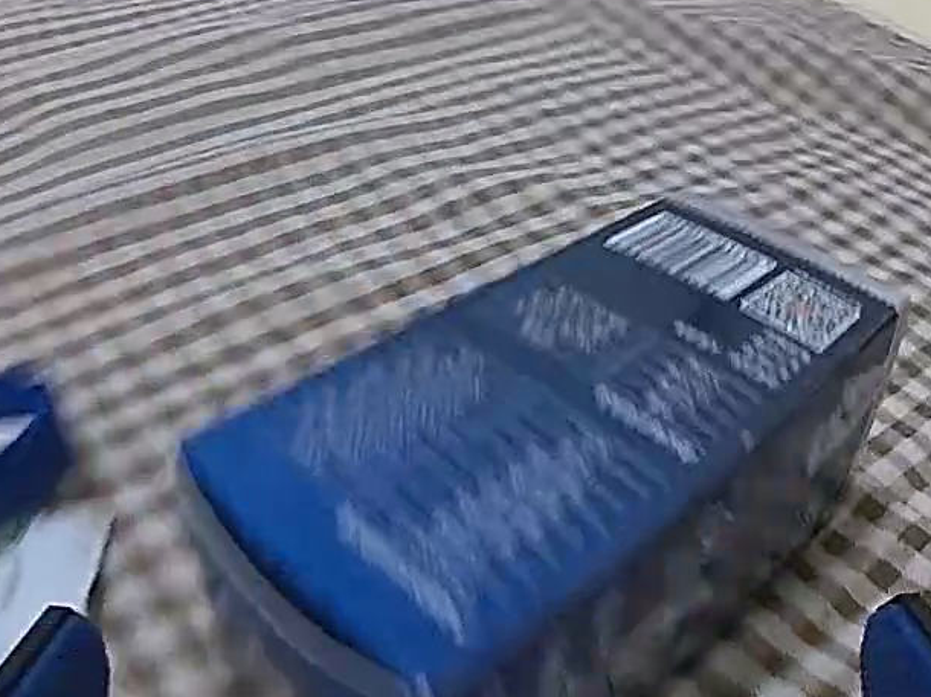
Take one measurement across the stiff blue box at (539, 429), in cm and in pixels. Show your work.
Real span ≈ 7.4 cm
Edges: (463, 293), (674, 670)
Span in the image = √((674 - 463)² + (670 - 293)²) = 432 px
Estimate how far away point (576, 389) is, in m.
0.143
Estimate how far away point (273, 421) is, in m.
0.134
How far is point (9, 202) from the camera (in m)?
0.289
